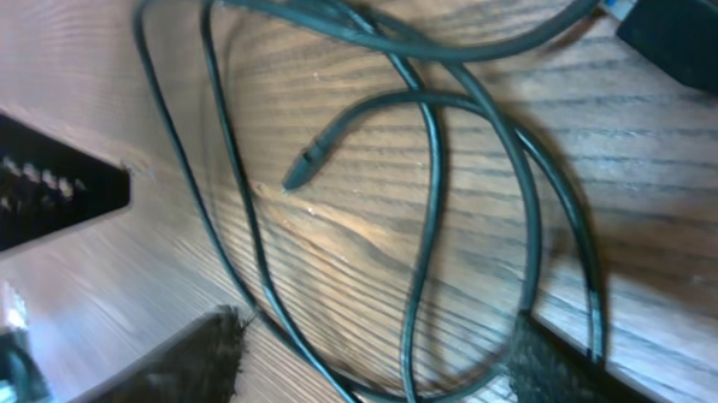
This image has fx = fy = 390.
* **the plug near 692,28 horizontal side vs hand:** Right.
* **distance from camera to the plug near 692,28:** 0.082m.
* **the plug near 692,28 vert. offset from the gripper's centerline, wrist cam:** Up 0.067m.
